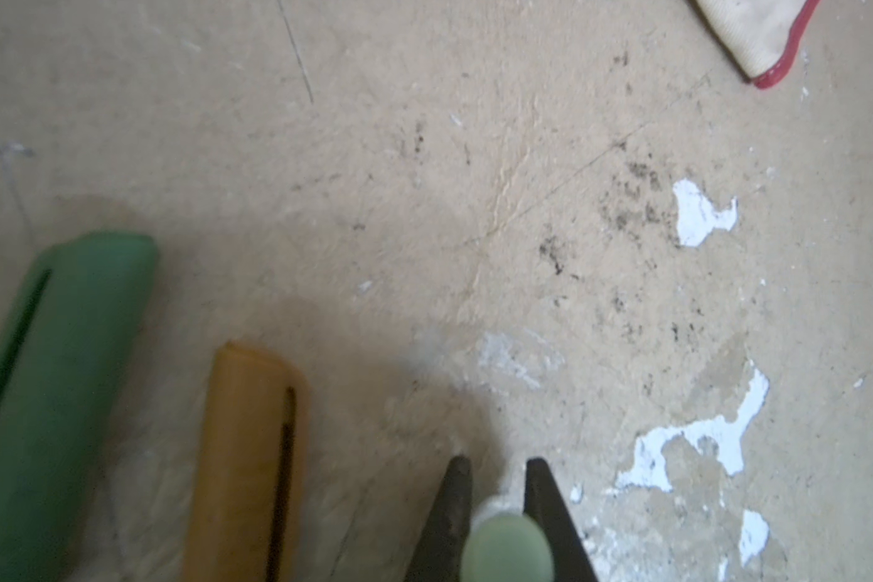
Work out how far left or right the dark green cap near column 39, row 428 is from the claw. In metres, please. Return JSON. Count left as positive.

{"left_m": 0.069}

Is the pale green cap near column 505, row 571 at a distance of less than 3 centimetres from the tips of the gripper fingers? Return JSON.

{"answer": false}

